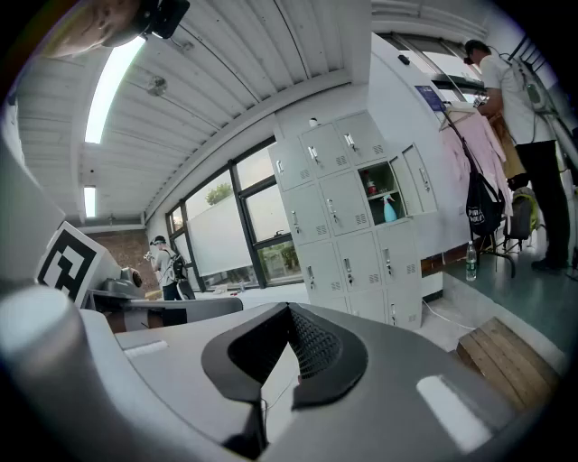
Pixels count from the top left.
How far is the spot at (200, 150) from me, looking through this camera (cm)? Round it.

169

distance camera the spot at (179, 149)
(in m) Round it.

1.57

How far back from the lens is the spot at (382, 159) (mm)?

795

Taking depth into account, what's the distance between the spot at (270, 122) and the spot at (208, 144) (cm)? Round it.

97

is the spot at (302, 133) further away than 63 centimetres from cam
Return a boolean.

True

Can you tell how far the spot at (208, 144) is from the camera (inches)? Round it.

64

